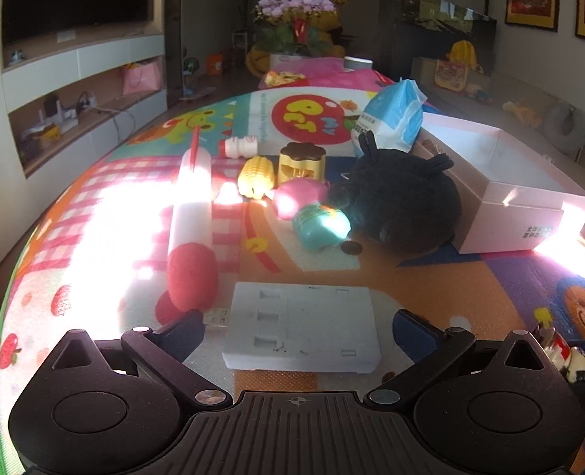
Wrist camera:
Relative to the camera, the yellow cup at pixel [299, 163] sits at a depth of 24.6 cm.
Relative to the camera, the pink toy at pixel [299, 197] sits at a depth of 21.1 cm.
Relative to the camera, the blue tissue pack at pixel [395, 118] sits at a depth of 24.9 cm.
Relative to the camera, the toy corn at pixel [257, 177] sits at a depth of 24.5 cm.
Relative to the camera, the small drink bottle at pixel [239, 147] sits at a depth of 32.1 cm.
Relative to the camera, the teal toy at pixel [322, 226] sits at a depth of 19.7 cm.
